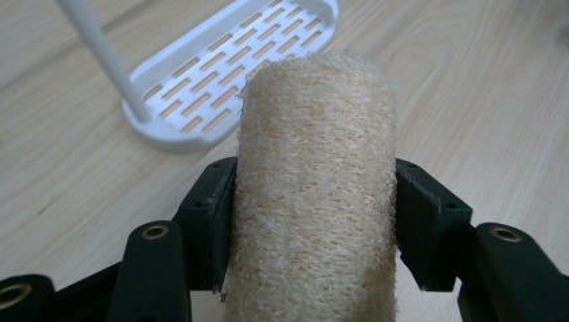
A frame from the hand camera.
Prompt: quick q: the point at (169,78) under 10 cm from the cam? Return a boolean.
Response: false

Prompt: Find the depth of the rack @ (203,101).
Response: ~18.4 cm

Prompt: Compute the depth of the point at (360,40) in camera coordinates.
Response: ~21.9 cm

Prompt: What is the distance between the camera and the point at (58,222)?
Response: ~14.9 cm

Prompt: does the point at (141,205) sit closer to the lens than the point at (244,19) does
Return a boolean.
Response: true

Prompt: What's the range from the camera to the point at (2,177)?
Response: ~15.6 cm

